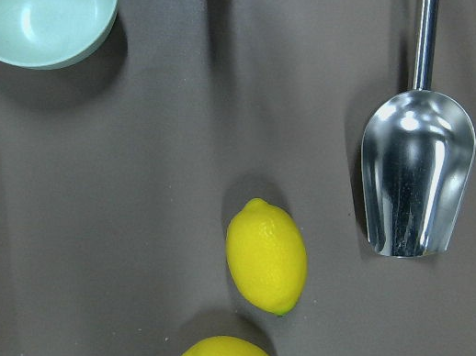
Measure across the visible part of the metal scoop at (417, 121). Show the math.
True size ≈ 8.5 cm
Opposite edges: (378, 110), (474, 138)
Apparent size = √((474 - 378)² + (138 - 110)²) = 100 px
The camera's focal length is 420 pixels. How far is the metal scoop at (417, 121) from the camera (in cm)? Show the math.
Distance = focal length · true size / apparent size = 420 · 8.5 / 100 = 35.7 cm
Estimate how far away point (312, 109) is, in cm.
40.2
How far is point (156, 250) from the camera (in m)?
0.379
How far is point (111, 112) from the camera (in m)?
0.396
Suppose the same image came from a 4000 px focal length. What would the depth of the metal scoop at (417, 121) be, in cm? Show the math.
Distance = focal length · true size / apparent size = 4000 · 8.5 / 100 = 340.0 cm
